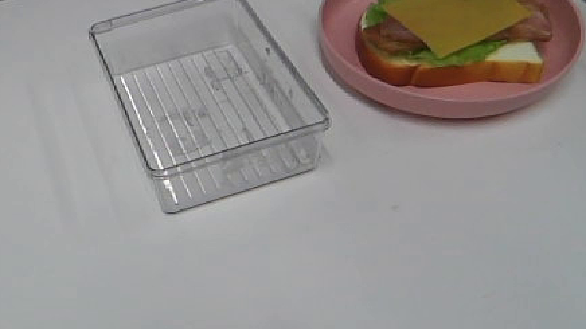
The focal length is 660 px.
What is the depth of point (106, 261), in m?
0.450
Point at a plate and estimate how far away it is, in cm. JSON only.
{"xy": [344, 3], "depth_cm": 60.4}
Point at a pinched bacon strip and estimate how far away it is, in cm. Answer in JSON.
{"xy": [391, 36], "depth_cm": 53.7}
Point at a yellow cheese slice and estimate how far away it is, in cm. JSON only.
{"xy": [464, 10], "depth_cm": 55.0}
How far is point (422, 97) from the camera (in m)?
0.499
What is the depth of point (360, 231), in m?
0.452
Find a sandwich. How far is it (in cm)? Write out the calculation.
Pixel: (442, 32)
Opposite edges: (356, 35), (552, 27)
Size in the image = sqrt((552 - 356)**2 + (35 - 27)**2) = 196 px
Real size ~ 15.5 cm
Depth = focal length * real size / size in the image = 660 * 15.5 / 196 = 52.2 cm
